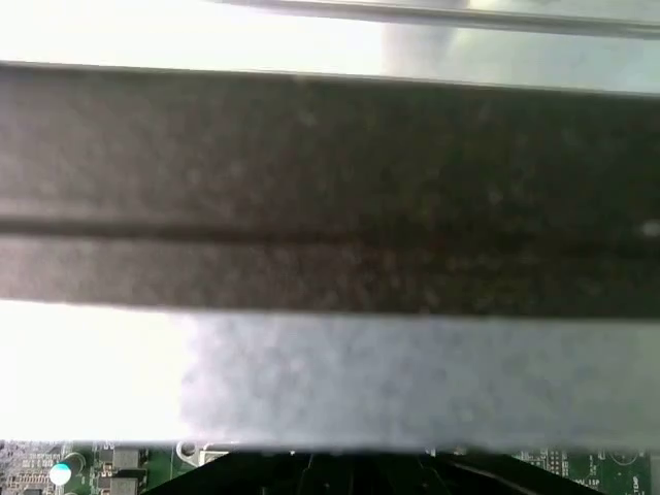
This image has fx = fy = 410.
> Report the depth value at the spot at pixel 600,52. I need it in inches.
~8.3 in
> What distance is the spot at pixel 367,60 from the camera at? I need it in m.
~0.263 m
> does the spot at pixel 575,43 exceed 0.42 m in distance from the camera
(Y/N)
N
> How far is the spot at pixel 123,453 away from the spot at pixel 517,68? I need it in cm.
~30.3 cm
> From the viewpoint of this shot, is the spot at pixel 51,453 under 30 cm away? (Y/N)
Y
